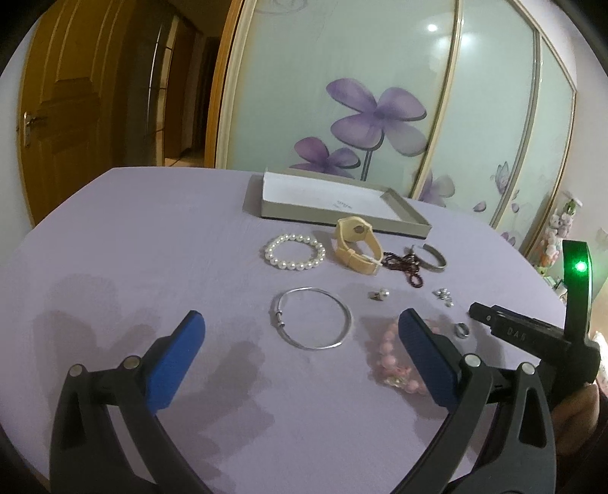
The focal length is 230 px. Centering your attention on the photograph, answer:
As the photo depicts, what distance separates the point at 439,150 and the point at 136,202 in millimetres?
1119

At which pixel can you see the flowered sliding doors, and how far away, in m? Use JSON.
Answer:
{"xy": [380, 114], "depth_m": 0.746}

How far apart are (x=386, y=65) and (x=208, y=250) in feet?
2.888

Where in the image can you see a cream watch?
(357, 245)

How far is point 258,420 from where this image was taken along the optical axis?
0.119m

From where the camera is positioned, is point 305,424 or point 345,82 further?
point 345,82

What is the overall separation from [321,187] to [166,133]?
2929mm

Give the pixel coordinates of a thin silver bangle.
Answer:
(312, 318)

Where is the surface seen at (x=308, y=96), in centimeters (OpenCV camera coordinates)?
(1.9, -52.5, 68.7)

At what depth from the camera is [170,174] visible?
0.415 metres

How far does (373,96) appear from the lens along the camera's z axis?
0.702m

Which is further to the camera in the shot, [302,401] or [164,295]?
[164,295]

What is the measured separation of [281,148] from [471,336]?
0.795 meters

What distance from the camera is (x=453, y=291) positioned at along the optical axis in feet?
0.903

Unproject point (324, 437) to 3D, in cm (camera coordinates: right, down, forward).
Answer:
(1.4, 12.4, 11.6)

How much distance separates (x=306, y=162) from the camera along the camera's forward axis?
83.5cm

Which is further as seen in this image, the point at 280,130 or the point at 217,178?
the point at 280,130

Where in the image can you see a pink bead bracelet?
[391, 357]

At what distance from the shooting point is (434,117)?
75.5 cm

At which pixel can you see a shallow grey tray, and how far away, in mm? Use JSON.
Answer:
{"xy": [274, 211], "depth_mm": 326}

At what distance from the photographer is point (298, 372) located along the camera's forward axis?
0.156 m

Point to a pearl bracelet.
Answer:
(295,252)

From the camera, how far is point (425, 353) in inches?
3.11
